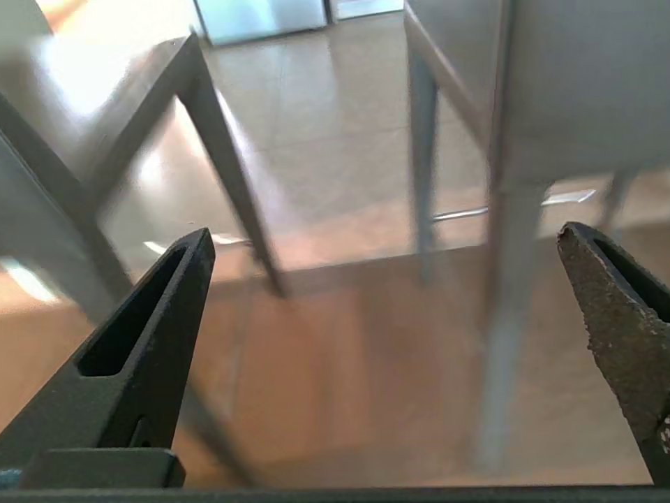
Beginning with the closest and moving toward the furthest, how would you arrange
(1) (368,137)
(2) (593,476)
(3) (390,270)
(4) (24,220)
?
(4) (24,220) → (2) (593,476) → (3) (390,270) → (1) (368,137)

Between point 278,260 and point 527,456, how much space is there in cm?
65.6

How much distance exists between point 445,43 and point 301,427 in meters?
0.624

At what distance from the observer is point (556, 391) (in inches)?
28.89

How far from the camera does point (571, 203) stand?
104.9 centimetres

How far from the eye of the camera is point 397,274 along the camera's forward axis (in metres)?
0.980

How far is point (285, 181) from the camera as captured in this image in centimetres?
130.8

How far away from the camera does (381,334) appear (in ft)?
2.872

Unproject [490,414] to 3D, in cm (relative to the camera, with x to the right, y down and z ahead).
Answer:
(19.1, 20.1, 54.2)

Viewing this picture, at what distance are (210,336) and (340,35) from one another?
169.9cm

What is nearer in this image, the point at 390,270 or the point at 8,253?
the point at 8,253

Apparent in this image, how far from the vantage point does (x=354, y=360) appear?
2.770 feet

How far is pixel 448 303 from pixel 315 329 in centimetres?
27.4

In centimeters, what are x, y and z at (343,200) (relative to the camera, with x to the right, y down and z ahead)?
(2.3, -13.5, 120.2)

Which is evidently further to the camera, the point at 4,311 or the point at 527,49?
the point at 4,311

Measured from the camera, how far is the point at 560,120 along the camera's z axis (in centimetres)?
28.3

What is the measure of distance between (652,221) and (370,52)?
134.8 cm

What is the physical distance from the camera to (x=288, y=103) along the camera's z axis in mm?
1678

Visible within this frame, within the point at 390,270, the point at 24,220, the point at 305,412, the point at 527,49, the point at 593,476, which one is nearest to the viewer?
the point at 527,49

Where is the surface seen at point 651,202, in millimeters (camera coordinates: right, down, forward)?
(737, -114, 1009)

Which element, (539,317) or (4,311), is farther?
(4,311)

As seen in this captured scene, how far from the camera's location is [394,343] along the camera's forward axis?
855mm

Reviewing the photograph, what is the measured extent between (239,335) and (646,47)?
0.829m
